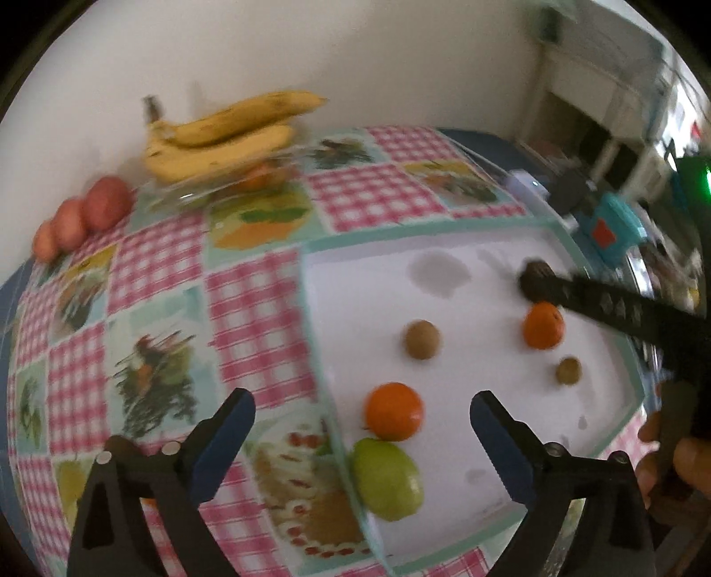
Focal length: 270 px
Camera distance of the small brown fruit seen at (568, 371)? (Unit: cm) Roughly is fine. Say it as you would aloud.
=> seventeen centimetres
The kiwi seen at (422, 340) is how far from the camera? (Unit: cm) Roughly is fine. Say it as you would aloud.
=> seventeen centimetres
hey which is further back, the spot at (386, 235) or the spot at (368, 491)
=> the spot at (386, 235)
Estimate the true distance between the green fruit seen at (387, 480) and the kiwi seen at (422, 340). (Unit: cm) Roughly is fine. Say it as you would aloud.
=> nine centimetres
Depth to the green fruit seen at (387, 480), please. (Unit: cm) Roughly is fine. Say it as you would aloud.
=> twelve centimetres
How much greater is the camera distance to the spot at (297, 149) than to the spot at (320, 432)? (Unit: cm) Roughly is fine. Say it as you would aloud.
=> seven centimetres
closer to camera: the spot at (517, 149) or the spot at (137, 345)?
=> the spot at (137, 345)
